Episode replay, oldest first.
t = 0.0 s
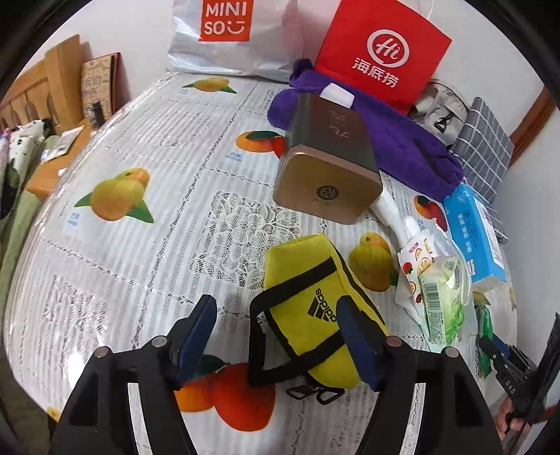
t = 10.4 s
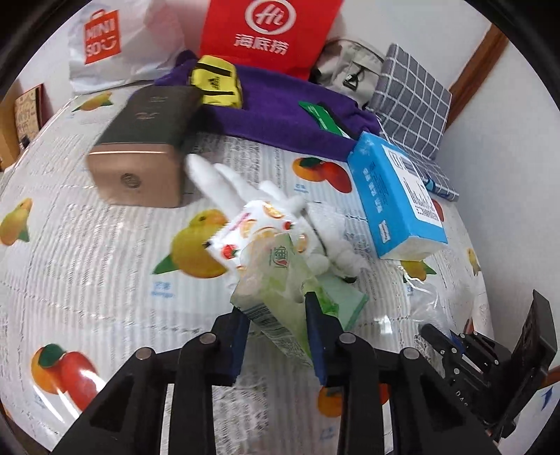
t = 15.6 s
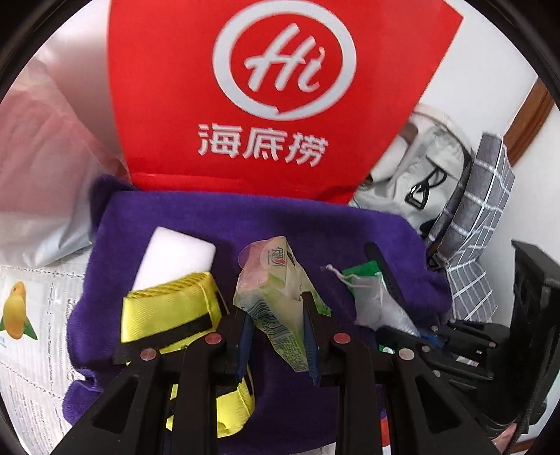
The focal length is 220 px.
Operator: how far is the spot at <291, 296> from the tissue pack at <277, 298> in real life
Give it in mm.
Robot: 11 millimetres
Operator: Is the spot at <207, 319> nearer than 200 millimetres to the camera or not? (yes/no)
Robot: yes
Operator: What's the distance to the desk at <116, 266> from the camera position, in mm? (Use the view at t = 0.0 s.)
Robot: 129 millimetres
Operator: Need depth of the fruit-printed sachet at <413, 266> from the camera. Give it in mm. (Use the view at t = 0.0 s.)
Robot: 165 millimetres
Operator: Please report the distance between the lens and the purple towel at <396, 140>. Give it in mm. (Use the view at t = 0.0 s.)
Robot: 325 millimetres
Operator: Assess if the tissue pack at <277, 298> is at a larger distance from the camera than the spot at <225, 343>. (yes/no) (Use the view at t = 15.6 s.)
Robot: yes
